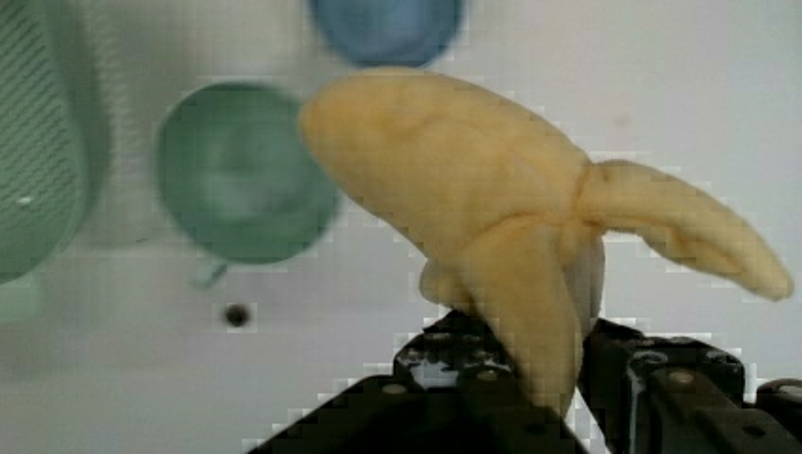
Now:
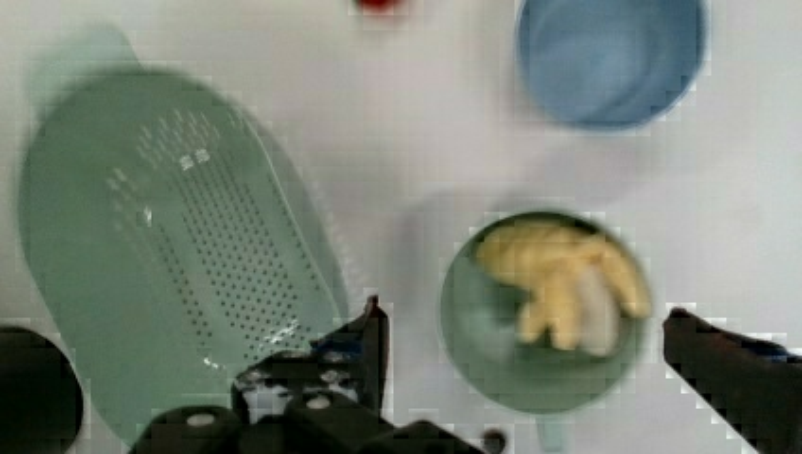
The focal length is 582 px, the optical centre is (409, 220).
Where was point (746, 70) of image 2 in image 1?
out of view
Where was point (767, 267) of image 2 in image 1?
out of view
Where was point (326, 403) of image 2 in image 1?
on the gripper
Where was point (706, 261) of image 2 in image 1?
out of view
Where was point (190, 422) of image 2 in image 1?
on the gripper
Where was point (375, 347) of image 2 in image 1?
on the gripper
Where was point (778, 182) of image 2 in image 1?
out of view
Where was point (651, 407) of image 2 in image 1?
out of view
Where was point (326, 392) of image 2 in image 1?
on the gripper
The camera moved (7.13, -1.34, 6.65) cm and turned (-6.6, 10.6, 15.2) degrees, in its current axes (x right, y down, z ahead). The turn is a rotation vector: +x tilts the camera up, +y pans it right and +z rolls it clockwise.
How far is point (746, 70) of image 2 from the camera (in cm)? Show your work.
Same point in image 1: out of view, so can't triangulate
Estimated depth ≈ 42.5 cm
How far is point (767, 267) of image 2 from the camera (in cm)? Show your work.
Same point in image 1: out of view, so can't triangulate
Estimated depth ≈ 42.7 cm
